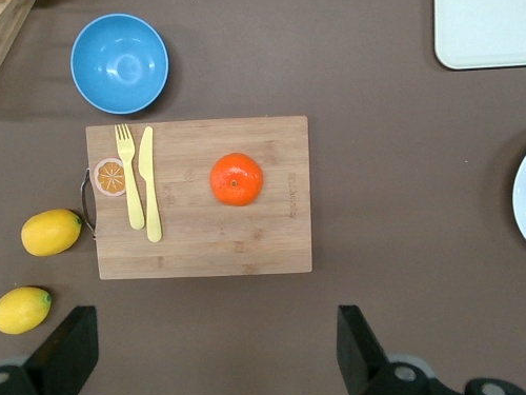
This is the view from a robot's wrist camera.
The along-axis distance from the fingertips to the orange at (237, 179) works out to 0.39 metres.
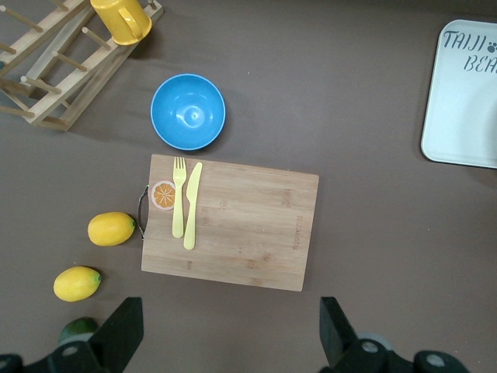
The along-axis distance from the fingertips to the pale yellow knife at (192, 189) works out to 0.42 metres.
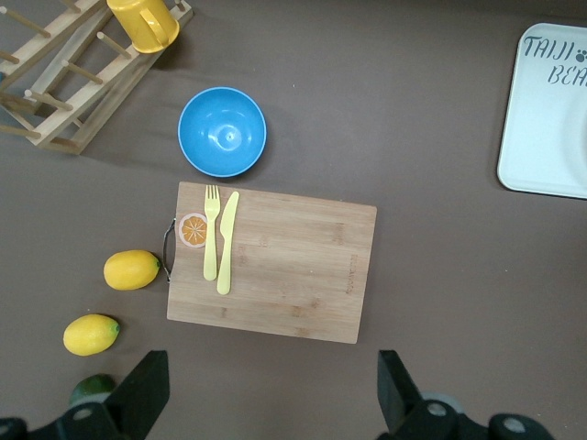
The along-axis distance from the fingertips to the pale yellow knife at (227, 224) works out to 0.42 metres.
